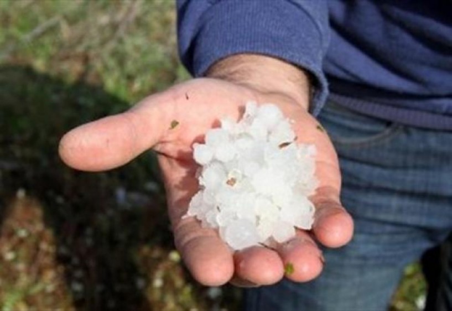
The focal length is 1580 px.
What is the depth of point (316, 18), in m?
0.996
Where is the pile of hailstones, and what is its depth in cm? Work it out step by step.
Location: (254, 180)
Endpoints: (249, 246), (259, 105)
Span in the image = sqrt((259 - 249)**2 + (246 - 105)**2) = 141 px
True span ~ 8.0 cm
Depth = focal length * true span / span in the image = 1580 * 8.0 / 141 = 89.6 cm
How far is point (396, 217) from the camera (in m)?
1.112
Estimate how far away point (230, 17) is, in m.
0.976
